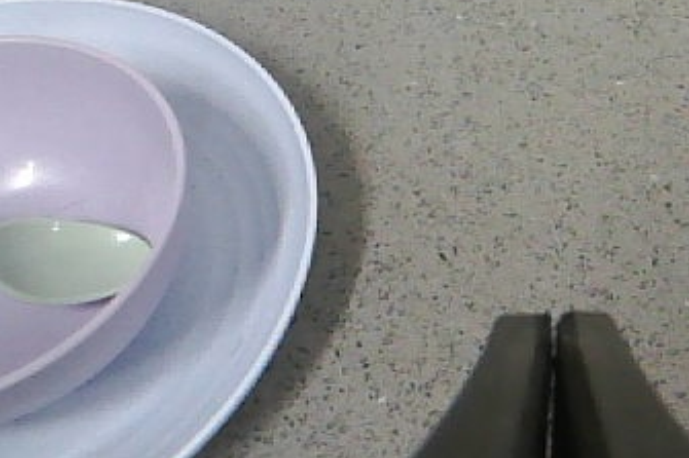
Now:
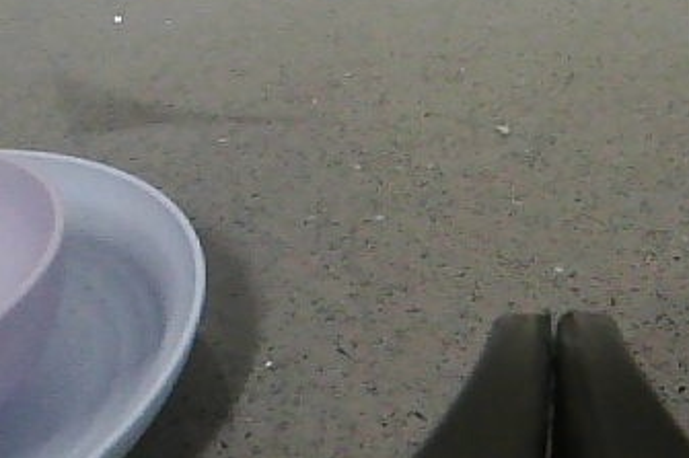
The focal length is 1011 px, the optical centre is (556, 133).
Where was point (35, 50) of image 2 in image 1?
out of view
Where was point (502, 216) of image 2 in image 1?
[603, 102]
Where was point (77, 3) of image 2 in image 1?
out of view
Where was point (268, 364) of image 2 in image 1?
[375, 264]
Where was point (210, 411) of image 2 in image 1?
[324, 314]
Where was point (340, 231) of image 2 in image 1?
[442, 104]
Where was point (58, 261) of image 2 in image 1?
[183, 199]
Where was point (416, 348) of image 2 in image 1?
[512, 261]
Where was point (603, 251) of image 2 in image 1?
out of view
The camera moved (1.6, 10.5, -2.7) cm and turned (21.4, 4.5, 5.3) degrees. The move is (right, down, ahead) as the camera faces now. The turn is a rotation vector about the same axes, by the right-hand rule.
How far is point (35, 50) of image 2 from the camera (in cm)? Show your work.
Same point in image 1: out of view, so can't triangulate
Depth ≈ 57.5 cm
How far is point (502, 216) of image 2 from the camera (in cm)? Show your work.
Same point in image 1: (603, 102)
Lens distortion: small
Corrected for the turn = (603, 102) rotated by (-21.4, -4.5, -5.3) degrees = (538, 493)
Parallax in y = 493 - 216 = 277 px
Pixels from centre = 493 - 133 = 360 px
Depth = (focal length · move down - pixels from centre · move ahead) / parallax = (1011 · 10.5 - 360 · (-2.7)) / 277 = (10615.5 - (-972)) / 277 = 11587.5 / 277 = 41.8 cm
